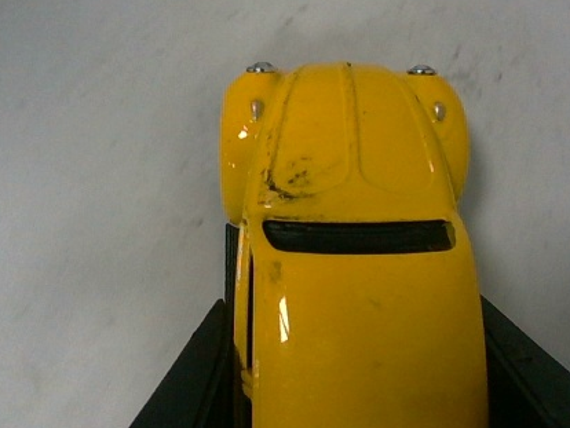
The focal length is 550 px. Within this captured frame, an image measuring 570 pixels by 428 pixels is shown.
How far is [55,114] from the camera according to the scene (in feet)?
0.395

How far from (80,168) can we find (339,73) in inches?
2.38

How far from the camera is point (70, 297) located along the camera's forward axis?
0.115m

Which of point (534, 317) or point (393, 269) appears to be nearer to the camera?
point (393, 269)

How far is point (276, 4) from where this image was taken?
13.1 centimetres

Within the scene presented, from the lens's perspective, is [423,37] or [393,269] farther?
[423,37]

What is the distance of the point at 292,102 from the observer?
0.314 feet

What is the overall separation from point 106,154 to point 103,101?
0.49 inches

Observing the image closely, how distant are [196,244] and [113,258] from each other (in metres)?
0.018

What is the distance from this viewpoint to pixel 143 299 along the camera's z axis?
0.117 meters

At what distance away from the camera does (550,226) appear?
130 mm

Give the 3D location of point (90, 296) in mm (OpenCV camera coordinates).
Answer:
(-41, 17, 116)

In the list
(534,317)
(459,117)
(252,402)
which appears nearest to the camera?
(252,402)

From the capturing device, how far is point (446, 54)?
0.438 ft

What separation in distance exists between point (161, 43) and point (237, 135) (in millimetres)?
43

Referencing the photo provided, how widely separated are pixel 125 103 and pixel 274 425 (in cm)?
7.9

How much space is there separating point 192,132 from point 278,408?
0.223 feet

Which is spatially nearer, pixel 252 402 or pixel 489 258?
pixel 252 402

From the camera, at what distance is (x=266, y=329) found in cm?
7.9

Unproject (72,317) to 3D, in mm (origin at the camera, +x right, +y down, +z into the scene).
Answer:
(-45, 22, 115)

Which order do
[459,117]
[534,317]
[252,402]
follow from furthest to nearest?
[534,317] → [459,117] → [252,402]

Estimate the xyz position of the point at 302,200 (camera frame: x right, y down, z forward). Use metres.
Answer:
(0.003, -0.002, 0.088)

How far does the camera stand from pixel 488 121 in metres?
0.132
